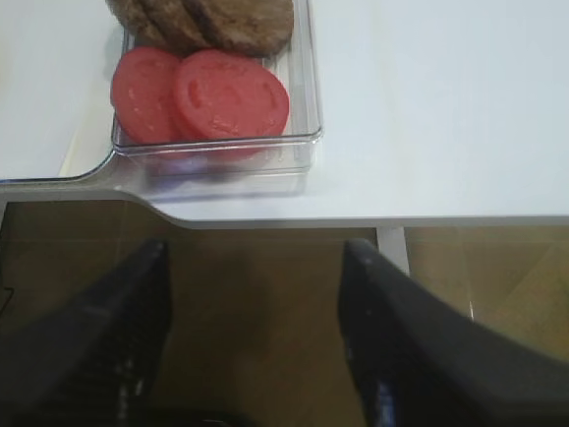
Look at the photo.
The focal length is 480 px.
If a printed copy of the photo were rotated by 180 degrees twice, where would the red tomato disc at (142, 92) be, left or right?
Left
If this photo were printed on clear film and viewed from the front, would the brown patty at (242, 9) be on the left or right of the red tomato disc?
Right
